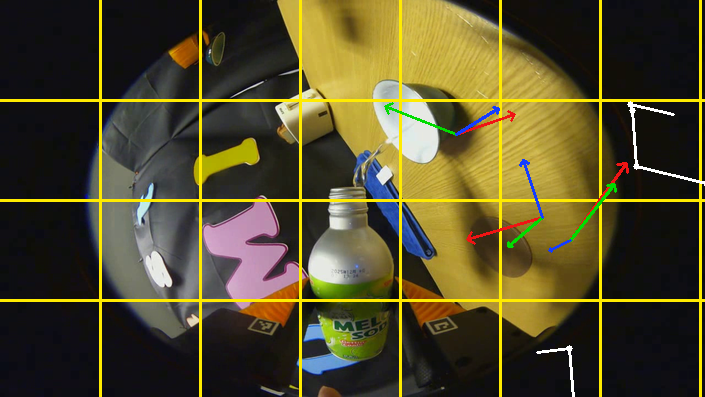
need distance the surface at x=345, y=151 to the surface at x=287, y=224 34.7 cm
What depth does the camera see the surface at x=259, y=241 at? 46.2 cm
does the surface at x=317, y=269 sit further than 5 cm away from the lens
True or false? True
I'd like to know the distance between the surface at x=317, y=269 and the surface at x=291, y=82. 66.8 cm
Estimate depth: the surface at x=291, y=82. 46.2 cm
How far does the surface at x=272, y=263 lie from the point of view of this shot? 44.3 cm
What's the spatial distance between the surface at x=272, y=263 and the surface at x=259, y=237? 9.5 cm
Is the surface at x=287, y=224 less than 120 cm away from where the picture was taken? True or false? True
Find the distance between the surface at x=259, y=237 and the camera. 46.5 cm
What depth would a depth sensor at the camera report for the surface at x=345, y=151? 60.5 cm
